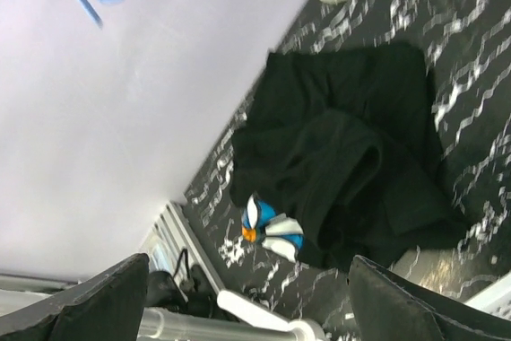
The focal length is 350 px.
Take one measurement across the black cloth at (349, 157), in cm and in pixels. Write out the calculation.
Physical size ≈ 29.5 cm
Endpoints: (234, 167), (441, 150)
Size in the image = sqrt((441 - 234)^2 + (167 - 150)^2) = 208 px
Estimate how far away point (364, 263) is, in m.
0.131
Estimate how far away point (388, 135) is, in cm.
42.6
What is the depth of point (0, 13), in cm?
52.9
